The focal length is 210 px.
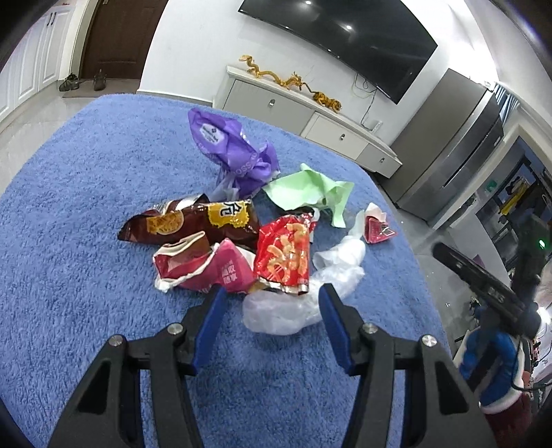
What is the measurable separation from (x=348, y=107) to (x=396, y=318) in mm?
1866

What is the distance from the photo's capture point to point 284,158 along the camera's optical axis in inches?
12.27

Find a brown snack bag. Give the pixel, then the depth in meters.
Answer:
(193, 222), 0.131 meters

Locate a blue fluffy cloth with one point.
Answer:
(86, 206)

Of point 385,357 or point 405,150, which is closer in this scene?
point 385,357

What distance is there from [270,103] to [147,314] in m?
1.374

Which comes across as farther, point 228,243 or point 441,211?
point 441,211

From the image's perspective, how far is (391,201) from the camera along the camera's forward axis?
77.31 inches

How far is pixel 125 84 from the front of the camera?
1180 millimetres

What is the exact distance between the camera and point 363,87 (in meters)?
1.375

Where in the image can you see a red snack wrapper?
(284, 257)

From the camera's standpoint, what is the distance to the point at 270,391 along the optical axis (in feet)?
0.364

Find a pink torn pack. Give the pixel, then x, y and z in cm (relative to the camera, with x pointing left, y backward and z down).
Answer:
(206, 267), at (3.9, -12.1, 2.1)

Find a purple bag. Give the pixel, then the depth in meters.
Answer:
(234, 148), 0.147 meters

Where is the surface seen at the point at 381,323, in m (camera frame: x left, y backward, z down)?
(-0.115, -0.189, 0.097)

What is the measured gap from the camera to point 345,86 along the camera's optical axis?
4.474 ft

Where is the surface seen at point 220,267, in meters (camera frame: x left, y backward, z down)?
(0.032, -0.125, 0.022)

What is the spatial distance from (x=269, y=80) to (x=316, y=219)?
142.6cm

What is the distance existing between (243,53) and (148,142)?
1.383 m

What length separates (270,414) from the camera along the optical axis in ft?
0.326

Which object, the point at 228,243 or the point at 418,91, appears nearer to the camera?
the point at 228,243

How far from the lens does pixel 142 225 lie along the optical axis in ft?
0.399
